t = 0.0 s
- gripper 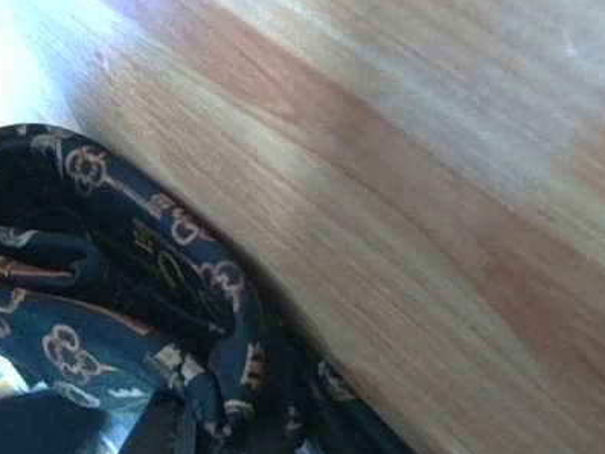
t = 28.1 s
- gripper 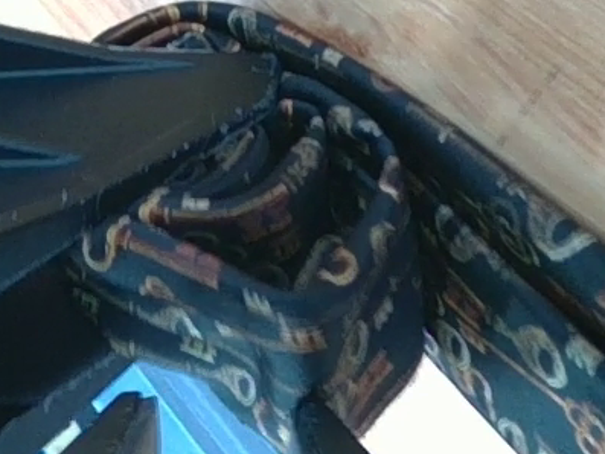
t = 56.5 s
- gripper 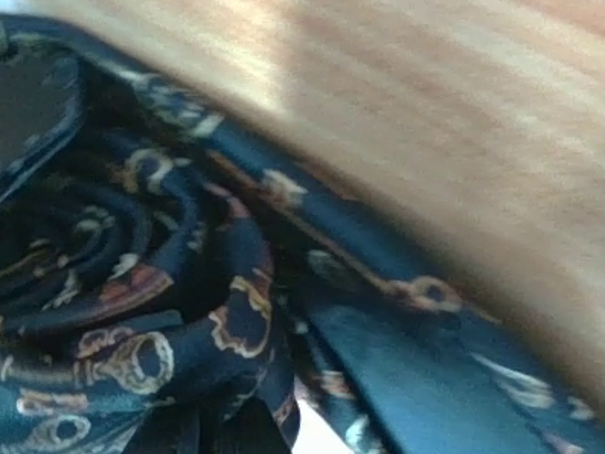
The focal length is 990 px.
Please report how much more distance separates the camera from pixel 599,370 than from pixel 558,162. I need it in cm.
2.2 centimetres
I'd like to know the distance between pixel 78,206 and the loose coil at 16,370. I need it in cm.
2.4 centimetres
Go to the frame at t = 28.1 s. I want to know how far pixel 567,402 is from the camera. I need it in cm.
14.0 centimetres
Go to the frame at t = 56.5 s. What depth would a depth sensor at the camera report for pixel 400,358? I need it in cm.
12.0 centimetres
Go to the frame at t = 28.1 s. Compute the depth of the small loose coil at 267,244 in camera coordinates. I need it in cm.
15.5 centimetres
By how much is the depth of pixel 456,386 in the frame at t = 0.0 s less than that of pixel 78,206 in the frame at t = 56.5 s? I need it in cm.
2.3 centimetres
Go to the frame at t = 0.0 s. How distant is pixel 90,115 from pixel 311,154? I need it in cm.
7.7 centimetres
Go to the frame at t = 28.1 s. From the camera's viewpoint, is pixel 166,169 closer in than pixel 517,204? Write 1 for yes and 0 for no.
0
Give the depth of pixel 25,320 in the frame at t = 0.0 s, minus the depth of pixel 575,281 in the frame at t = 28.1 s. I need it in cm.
2.1 centimetres
